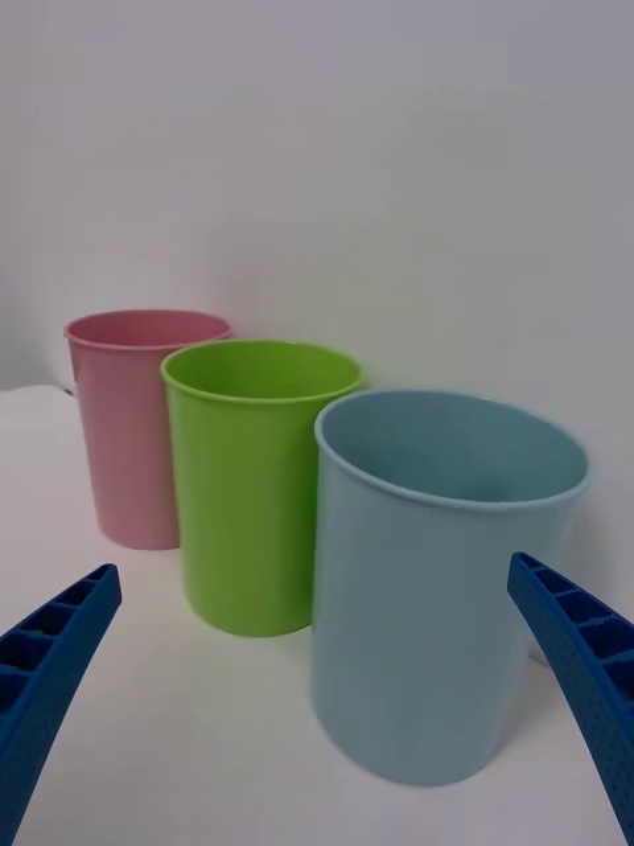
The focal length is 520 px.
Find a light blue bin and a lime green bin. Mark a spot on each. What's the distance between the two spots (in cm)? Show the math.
Light blue bin: pixel (416, 641), depth ≈ 29.0 cm
Lime green bin: pixel (243, 442), depth ≈ 36.7 cm
Gap across the image ≈ 15.3 cm
Depth gap = 36.7 − 29.0 = 7.7 cm
Straight-line distance = √(gap across the image² + depth gap²) = √(15.3² + 7.7²) = 17.1 cm
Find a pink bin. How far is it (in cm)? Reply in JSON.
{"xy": [119, 386], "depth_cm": 46.6}
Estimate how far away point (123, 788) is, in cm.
32.6
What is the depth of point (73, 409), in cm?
87.5
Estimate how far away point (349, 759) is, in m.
0.352
